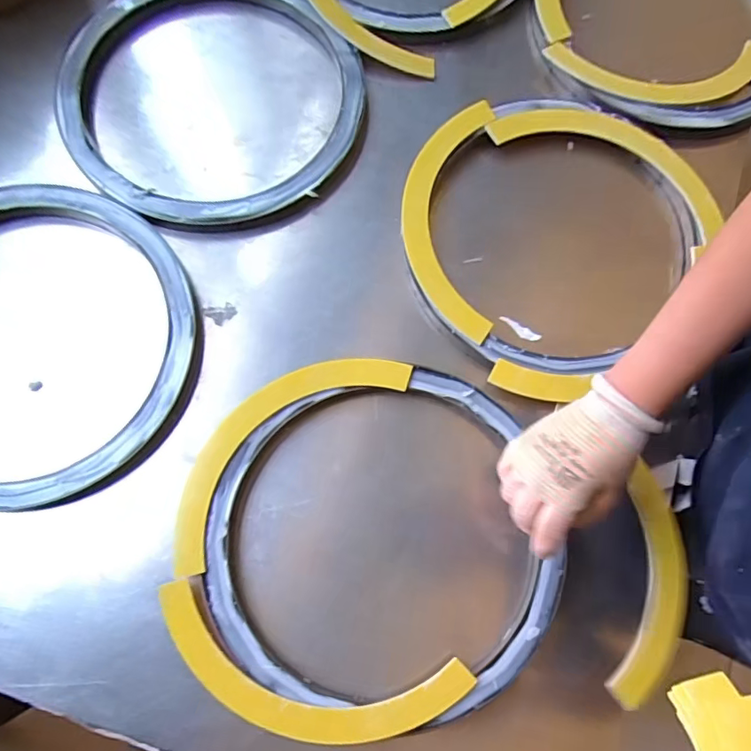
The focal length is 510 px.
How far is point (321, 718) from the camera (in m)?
0.447
